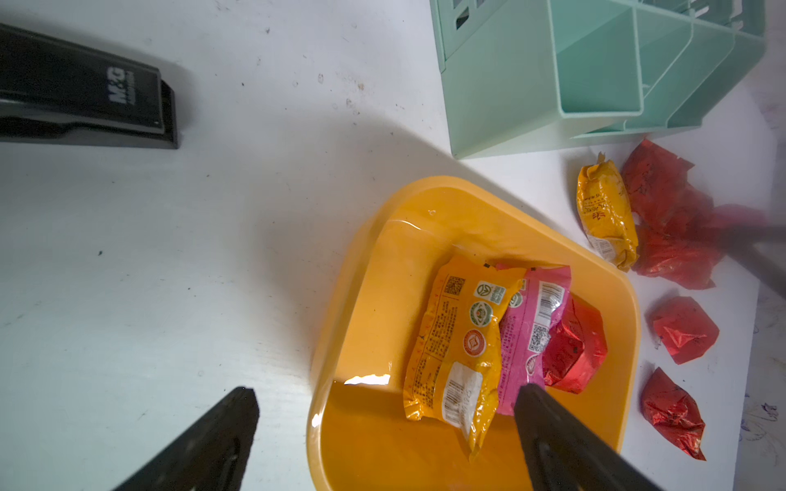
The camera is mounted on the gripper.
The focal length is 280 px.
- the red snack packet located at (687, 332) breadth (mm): 67
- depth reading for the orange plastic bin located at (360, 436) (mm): 169
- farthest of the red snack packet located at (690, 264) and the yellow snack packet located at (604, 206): red snack packet
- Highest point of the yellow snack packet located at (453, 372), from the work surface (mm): 57
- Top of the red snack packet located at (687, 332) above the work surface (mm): 41
